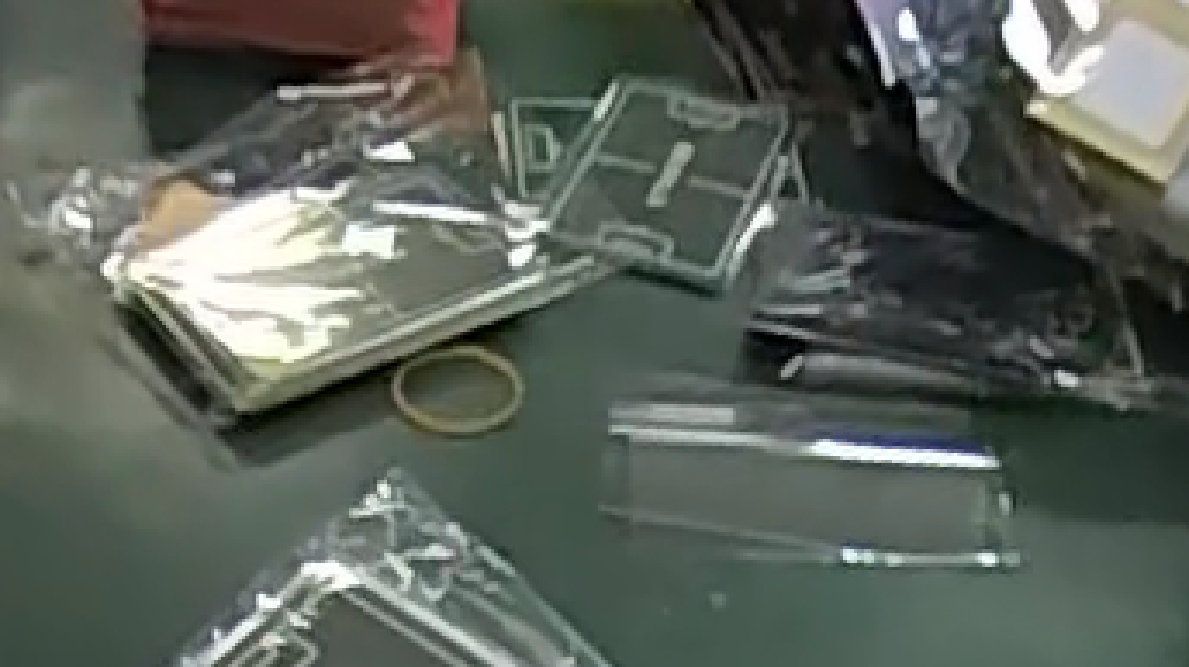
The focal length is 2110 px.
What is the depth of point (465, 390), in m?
0.518
